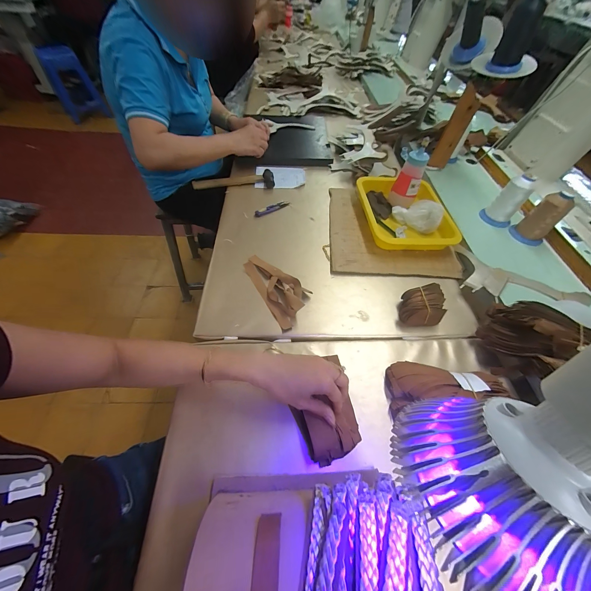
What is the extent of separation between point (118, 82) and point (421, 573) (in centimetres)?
86.7

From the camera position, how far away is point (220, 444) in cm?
33.9

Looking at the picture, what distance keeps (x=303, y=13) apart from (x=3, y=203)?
2.16 meters

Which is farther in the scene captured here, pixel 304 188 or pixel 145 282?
pixel 145 282

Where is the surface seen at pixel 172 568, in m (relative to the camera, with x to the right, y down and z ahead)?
(-0.135, 0.301, 0.277)

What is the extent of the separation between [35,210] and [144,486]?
72.20 inches

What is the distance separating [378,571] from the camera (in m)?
0.18

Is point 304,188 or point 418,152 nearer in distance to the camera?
point 418,152

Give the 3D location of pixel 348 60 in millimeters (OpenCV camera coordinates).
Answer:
(240, -1070, 1142)

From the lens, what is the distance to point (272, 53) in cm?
129.2

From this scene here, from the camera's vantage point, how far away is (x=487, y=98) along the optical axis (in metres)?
0.97

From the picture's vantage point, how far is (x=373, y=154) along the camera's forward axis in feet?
2.23

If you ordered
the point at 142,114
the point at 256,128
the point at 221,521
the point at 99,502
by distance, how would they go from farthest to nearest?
the point at 256,128
the point at 142,114
the point at 99,502
the point at 221,521

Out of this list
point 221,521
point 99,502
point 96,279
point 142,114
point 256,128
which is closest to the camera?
point 221,521

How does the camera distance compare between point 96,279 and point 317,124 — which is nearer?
point 317,124

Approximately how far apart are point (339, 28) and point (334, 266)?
1753 millimetres

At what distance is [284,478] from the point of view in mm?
314

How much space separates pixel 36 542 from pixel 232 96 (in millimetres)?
1610

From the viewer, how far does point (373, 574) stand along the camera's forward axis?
17.9 centimetres

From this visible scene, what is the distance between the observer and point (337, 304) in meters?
0.49

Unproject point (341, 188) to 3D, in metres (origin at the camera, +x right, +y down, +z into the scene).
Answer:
(0.126, -0.295, 0.693)

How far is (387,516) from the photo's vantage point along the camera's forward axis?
206 mm

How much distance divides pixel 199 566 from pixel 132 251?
1.55 meters
